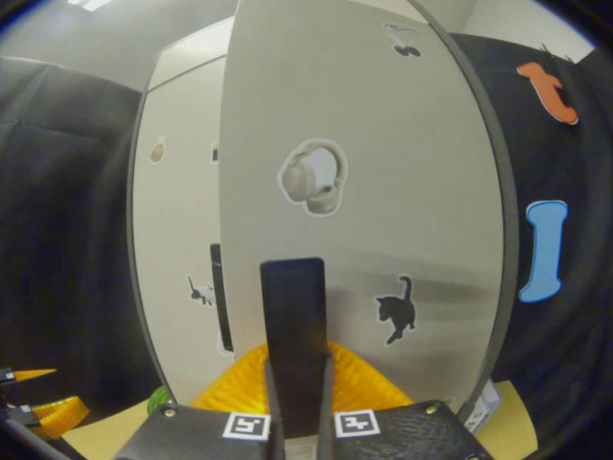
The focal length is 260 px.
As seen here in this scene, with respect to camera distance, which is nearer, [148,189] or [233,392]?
[233,392]

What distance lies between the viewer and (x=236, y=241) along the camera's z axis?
169 mm

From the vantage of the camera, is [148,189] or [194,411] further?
[148,189]

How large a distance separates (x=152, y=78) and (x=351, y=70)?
0.45m

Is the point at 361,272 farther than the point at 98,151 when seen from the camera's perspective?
No

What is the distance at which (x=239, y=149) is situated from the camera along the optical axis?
177mm

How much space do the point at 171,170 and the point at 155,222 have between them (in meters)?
0.09

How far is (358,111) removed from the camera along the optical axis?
17.3 cm

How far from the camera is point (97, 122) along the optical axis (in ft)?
2.24

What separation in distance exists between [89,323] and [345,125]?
0.99m

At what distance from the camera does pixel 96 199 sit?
2.322ft

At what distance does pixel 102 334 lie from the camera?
0.62 metres

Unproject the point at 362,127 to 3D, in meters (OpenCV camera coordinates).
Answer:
(0.042, -0.086, 0.172)

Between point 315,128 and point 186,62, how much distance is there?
0.39m

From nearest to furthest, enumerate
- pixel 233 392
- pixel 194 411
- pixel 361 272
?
pixel 194 411
pixel 233 392
pixel 361 272

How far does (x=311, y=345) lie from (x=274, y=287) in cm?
3.8

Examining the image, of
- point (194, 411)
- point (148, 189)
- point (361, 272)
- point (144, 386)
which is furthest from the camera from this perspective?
point (144, 386)

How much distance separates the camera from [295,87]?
177mm

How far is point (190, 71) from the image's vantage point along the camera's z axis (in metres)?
0.33

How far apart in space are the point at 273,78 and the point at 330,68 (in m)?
0.05

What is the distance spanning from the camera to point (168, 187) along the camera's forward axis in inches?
12.99

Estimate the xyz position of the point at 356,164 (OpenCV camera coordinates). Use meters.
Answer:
(0.035, -0.052, 0.170)

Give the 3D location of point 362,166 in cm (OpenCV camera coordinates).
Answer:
(3.9, -5.0, 16.9)
